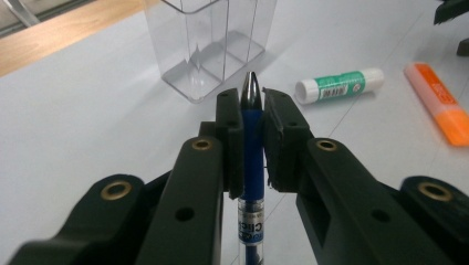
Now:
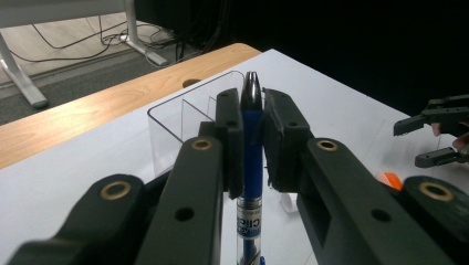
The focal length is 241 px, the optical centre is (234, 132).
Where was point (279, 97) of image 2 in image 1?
on the gripper
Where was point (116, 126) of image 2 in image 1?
[116, 30]
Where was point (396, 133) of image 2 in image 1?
[438, 19]
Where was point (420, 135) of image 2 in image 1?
[466, 30]
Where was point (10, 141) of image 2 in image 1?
[13, 50]
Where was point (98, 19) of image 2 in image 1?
out of view
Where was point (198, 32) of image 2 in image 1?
out of view
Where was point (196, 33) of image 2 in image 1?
out of view
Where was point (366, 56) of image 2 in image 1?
out of view
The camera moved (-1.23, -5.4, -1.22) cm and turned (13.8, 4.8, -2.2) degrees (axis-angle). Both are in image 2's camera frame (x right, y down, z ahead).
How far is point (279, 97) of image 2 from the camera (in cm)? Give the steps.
In image 1: it moves with the camera, so can't triangulate
Depth ≈ 10.0 cm
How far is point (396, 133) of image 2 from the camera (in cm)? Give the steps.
In image 1: (438, 19)
Lens distortion: small
Corrected for the turn = (438, 19) rotated by (-13.8, -4.8, 2.2) degrees = (396, 95)
Disparity in y = 95 - 133 = -38 px
Pixels from centre = 95 - 132 = -37 px
Depth = (focal length · move down - pixels from centre · move ahead) / disparity = (241 · (-5.4) - (-37) · (-1.22)) / (-38) = (-1301.4 - 45.14) / (-38) = -1346.54 / (-38) = 35.4 cm
